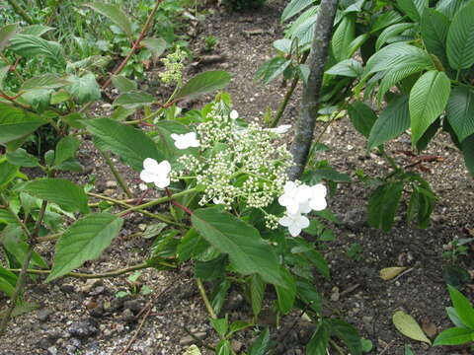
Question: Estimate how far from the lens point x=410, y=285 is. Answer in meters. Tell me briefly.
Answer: Depth: 1.156 metres.

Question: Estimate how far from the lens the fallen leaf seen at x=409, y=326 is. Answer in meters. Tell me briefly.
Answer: Depth: 1.087 metres.

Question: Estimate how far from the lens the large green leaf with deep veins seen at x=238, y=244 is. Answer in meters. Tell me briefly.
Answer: Depth: 0.764 metres.

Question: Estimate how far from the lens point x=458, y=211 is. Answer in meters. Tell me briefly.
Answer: Depth: 1.272 metres.

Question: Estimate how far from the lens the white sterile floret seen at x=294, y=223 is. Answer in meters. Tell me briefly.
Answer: Depth: 0.786 metres.

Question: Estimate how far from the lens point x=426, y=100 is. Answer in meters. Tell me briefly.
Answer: Depth: 0.849 metres.

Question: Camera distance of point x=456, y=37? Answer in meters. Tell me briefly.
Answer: Looks like 0.873 metres.

